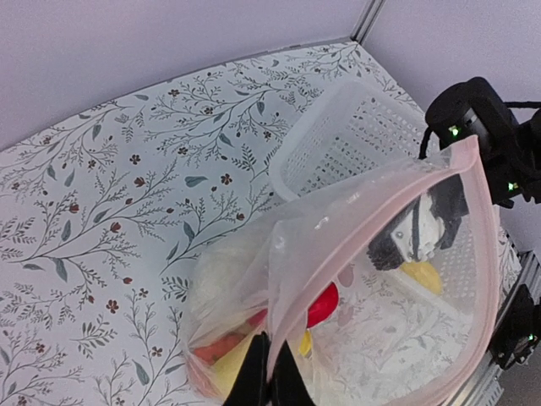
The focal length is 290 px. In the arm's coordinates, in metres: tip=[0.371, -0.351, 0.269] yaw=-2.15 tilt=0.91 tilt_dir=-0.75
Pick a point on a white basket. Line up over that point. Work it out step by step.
White basket: pixel (356, 130)
Going straight down, the gripper lands at: (226, 332)
Offset right in the picture ≈ 0.206 m
Offset up in the picture ≈ 0.317 m
Picture right, in the arm's axes = (cos(yaw), sin(yaw)) = (cos(-2.15), sin(-2.15)) = (-0.547, -0.837)
Picture up, in the arm's axes = (-sin(yaw), cos(yaw)) = (0.837, -0.547)
Move = offset right × picture right + offset up × picture up = 0.206 × (-0.547, -0.837) + 0.317 × (0.837, -0.547) = (0.153, -0.346) m
Target = tip + move = (0.371, -0.351) + (0.153, -0.346) = (0.524, -0.697) m
Distance to move = √(0.153² + (-0.346)²) = 0.378 m
Lined up to begin with (within 0.02 m)? 0.378 ≥ 0.02, so no
